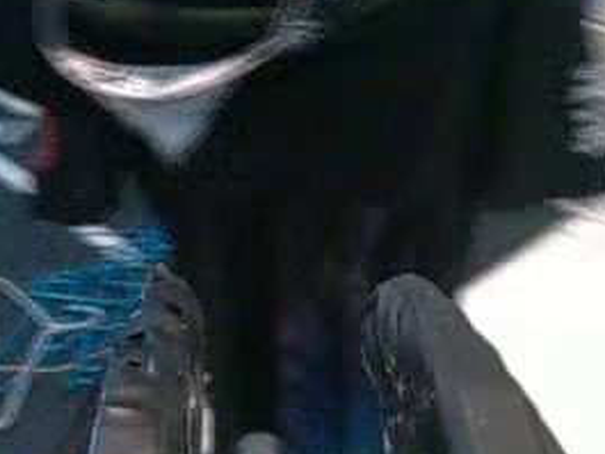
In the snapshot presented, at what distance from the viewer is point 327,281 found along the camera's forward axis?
0.743 meters

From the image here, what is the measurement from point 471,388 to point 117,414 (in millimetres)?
30

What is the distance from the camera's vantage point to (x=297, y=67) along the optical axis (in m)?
0.587

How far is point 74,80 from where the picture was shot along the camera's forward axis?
60.8 cm

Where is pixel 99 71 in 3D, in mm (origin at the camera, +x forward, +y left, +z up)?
(599, 134, 102)

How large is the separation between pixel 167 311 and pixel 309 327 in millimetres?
685

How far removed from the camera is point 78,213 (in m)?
0.719

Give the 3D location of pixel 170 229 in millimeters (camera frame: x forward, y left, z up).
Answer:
(731, 106, -2)

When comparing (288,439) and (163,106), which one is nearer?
(163,106)

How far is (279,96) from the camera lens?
60.4 centimetres

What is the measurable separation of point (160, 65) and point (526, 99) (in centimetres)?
26.2

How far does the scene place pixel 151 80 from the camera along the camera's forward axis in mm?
594

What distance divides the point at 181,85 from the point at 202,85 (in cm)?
1.3

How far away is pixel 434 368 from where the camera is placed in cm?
8.3

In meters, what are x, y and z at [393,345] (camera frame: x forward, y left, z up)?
(0.092, -0.009, -0.012)

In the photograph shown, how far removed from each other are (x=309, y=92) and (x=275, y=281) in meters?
0.198

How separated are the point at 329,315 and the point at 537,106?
9.06 inches

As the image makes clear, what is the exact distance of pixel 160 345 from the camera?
8.6 cm

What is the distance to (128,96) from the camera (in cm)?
59.2
